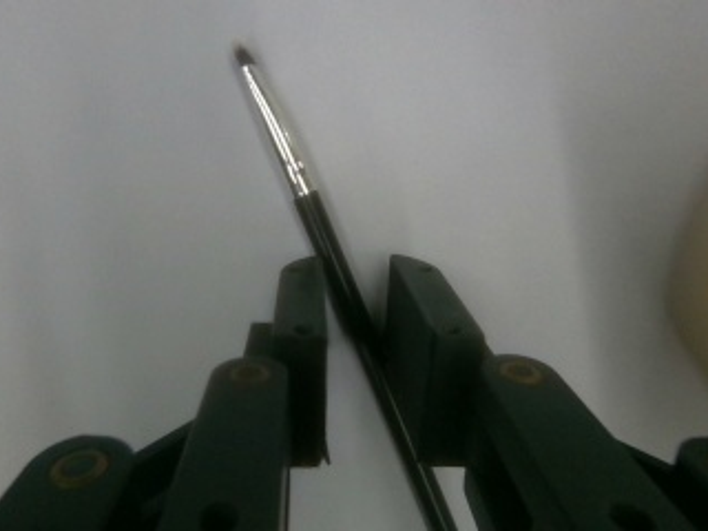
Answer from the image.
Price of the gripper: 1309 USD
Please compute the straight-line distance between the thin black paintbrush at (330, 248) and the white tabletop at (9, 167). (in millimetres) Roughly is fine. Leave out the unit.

77

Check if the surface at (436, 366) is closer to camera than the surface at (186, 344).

Yes.

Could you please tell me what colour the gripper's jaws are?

The gripper's jaws are black.

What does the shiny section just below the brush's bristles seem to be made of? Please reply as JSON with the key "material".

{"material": "metal"}

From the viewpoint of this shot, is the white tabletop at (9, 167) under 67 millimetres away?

No.

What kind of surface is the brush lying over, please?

A plain, whitish surface

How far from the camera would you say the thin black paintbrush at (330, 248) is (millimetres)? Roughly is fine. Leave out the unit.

112

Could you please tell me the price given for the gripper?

1309 USD

